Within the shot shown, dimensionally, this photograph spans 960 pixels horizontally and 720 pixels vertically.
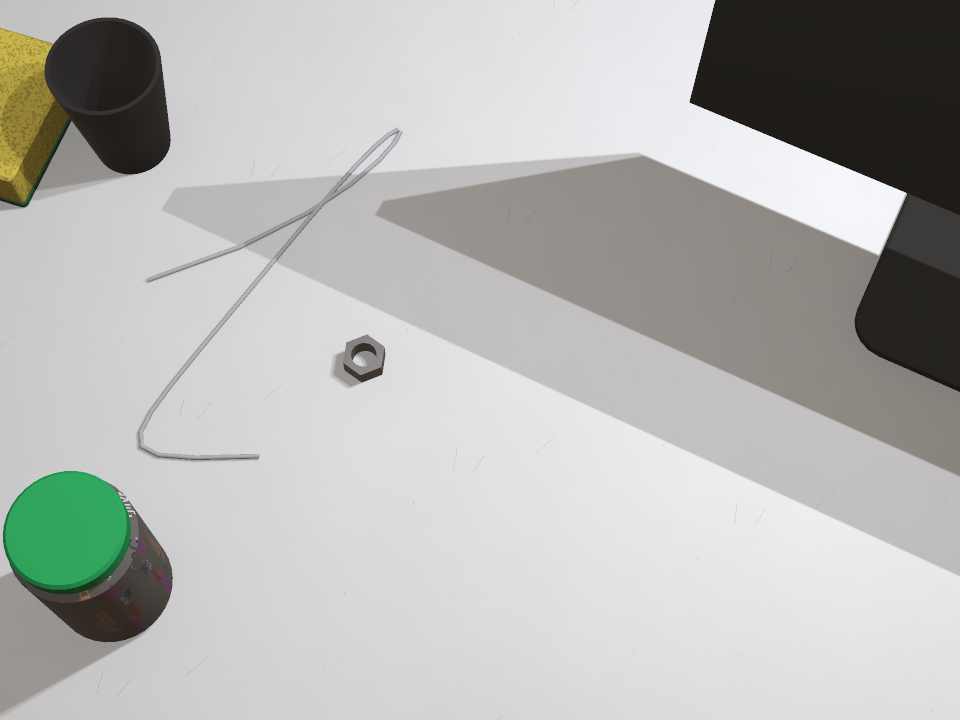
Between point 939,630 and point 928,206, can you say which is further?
point 928,206

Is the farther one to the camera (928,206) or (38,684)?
(928,206)

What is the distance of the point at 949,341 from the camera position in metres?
0.99

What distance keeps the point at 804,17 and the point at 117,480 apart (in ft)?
1.70

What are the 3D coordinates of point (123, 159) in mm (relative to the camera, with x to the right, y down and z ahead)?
(-246, -139, 1020)

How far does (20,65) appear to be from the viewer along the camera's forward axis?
1.03 metres

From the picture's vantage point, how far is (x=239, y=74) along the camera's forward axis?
107.8 centimetres

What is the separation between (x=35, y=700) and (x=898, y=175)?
0.63 meters

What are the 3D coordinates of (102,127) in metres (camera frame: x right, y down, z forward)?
(-0.248, -0.153, 0.970)

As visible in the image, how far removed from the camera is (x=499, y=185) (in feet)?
3.43

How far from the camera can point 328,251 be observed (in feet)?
3.36

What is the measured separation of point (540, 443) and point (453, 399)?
0.07 meters

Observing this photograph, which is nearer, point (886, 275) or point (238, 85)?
point (886, 275)

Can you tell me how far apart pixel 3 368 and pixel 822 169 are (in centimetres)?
58.4

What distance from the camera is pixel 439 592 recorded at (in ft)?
3.05

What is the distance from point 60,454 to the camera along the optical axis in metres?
0.96

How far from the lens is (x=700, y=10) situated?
3.619ft
